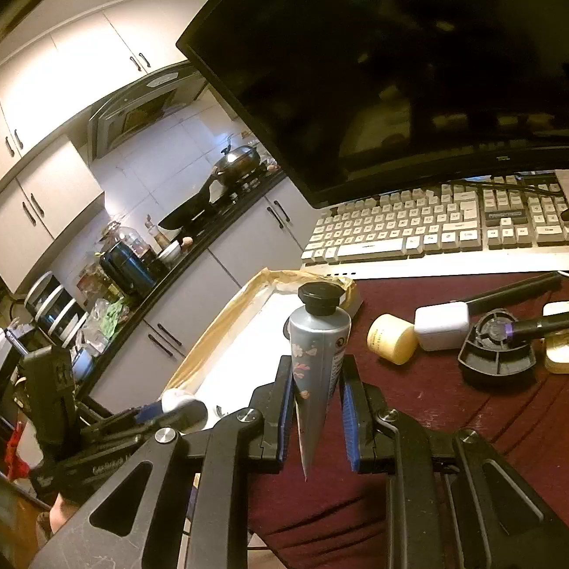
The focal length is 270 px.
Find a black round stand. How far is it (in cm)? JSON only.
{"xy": [497, 350], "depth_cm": 15.6}
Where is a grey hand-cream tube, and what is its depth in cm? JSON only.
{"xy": [317, 350], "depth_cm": 9.2}
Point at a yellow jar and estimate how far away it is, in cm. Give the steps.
Position in the image: (392, 338)
Opposite edges: (383, 359), (402, 319)
Size in the image = sqrt((402 - 383)^2 + (359 - 319)^2) = 44 px
True size ≈ 3.7 cm
Depth = focal length * true size / size in the image = 270 * 3.7 / 44 = 22.7 cm
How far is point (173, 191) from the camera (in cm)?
123.8
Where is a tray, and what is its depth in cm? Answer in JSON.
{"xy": [241, 306], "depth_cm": 39.1}
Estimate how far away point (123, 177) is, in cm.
104.9
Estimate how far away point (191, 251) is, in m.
0.914
